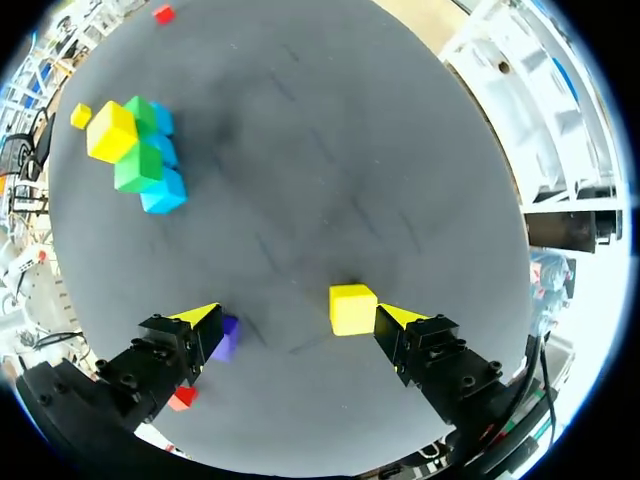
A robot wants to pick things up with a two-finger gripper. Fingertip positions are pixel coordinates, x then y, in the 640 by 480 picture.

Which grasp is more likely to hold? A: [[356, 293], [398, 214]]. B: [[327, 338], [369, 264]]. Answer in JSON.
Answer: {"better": "B", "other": "finger_hits_object"}

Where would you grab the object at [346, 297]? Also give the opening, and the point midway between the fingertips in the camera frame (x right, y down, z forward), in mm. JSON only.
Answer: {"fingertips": [[317, 304], [378, 302]], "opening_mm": 50, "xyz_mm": [33, 57, 160]}

